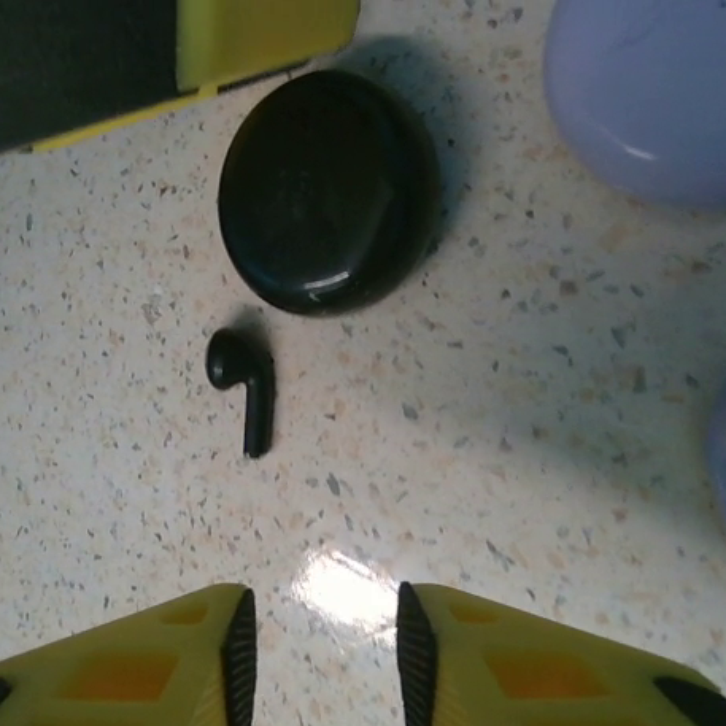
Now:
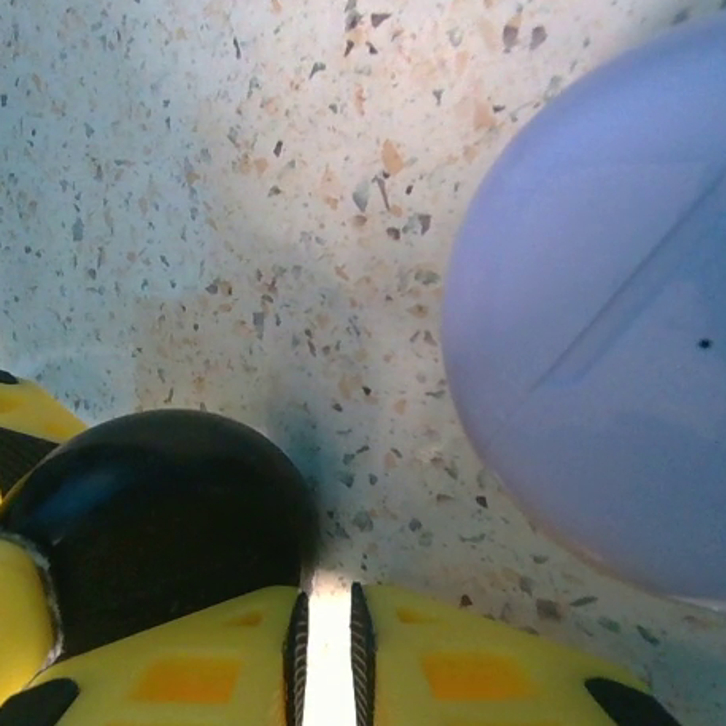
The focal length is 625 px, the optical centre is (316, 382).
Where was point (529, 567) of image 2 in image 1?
[559, 257]
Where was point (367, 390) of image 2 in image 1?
[451, 141]
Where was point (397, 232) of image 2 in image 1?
[495, 22]
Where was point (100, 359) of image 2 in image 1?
[199, 146]
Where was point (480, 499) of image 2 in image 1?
[529, 212]
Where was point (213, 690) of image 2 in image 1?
on the gripper
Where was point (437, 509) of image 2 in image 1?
[494, 225]
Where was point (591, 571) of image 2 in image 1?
[604, 251]
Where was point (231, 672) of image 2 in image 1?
on the gripper
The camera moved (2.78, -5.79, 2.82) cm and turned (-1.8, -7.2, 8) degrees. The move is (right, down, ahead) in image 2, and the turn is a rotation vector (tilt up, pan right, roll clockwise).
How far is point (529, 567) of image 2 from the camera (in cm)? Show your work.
Same point in image 1: (559, 257)
Lens distortion: small
Corrected for the turn = (559, 257) rotated by (1.8, 7.2, -8) degrees = (634, 188)
Parallax in y = 188 − 567 = -379 px
Pixels from centre = 188 − 382 = -194 px
Depth = (focal length × move down − pixels from centre × move ahead) ÷ parallax = (625 × (-5.79) − (-194) × 2.82) ÷ (-379) = (-3618.75 − (-547.08)) ÷ (-379) = -3071.67 ÷ (-379) = 8.1 cm
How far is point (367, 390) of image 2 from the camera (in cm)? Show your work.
Same point in image 1: (451, 141)
Lens distortion: small
Corrected for the turn = (451, 141) rotated by (1.8, 7.2, -8) degrees = (500, 87)
Parallax in y = 87 − 390 = -303 px
Pixels from centre = 87 − 382 = -295 px
Depth = (focal length × move down − pixels from centre × move ahead) ÷ parallax = (625 × (-5.79) − (-295) × 2.82) ÷ (-303) = (-3618.75 − (-831.9)) ÷ (-303) = -2786.85 ÷ (-303) = 9.2 cm
